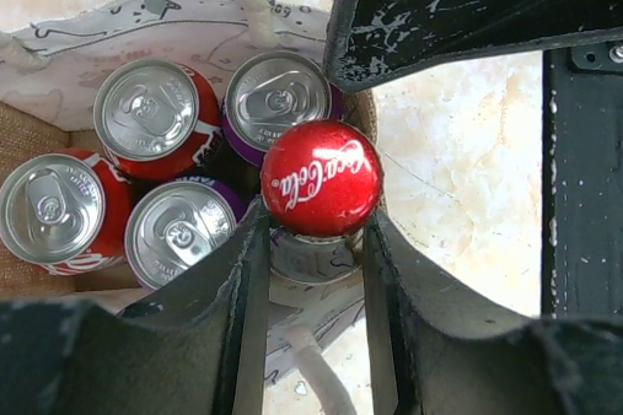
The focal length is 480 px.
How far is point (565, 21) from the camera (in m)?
0.09
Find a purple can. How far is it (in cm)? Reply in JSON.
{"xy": [192, 213], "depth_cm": 23.2}
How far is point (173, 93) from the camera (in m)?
0.24
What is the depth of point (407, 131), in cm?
35.9
